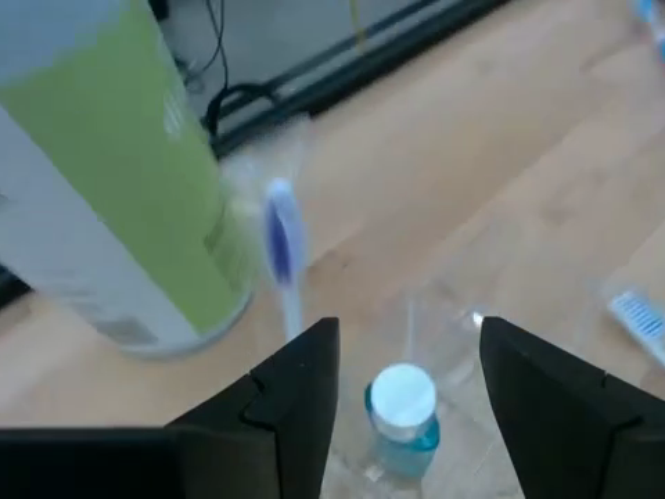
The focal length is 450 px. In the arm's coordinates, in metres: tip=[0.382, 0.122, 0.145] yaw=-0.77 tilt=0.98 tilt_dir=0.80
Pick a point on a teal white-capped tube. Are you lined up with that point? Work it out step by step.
Teal white-capped tube: pixel (402, 406)
Where the gripper would land, going straight down: (395, 406)
Error right in the picture ≈ 0.003 m
Error up in the picture ≈ 0.000 m
Picture right, in the arm's axes = (cos(yaw), sin(yaw)) = (cos(-0.77), sin(-0.77)) = (0.718, -0.696)
Picture up, in the arm's axes = (-sin(yaw), cos(yaw)) = (0.696, 0.718)
Move = error right × picture right + error up × picture up = 0.003 × (0.718, -0.696) + 0.000 × (0.696, 0.718) = (0.002, -0.002) m
Target = tip + move = (0.382, 0.122) + (0.002, -0.002) = (0.384, 0.120) m
Length of the move = √(0.002² + (-0.002)²) = 0.003 m
Lined up (within 0.02 m)? 0.003 < 0.02, so yes
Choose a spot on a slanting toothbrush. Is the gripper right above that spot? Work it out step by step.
Slanting toothbrush: pixel (281, 248)
Where the gripper would land, going straight down: (395, 406)
Error right in the picture ≈ -0.036 m
Error up in the picture ≈ 0.031 m
Picture right, in the arm's axes = (cos(yaw), sin(yaw)) = (cos(-0.77), sin(-0.77)) = (0.718, -0.696)
Picture up, in the arm's axes = (-sin(yaw), cos(yaw)) = (0.696, 0.718)
Move = error right × picture right + error up × picture up = -0.036 × (0.718, -0.696) + 0.031 × (0.696, 0.718) = (-0.004, 0.047) m
Target = tip + move = (0.382, 0.122) + (-0.004, 0.047) = (0.378, 0.169) m
Length of the move = √((-0.004)² + 0.047²) = 0.047 m
Lined up (within 0.02 m)? 0.047 ≥ 0.02, so no
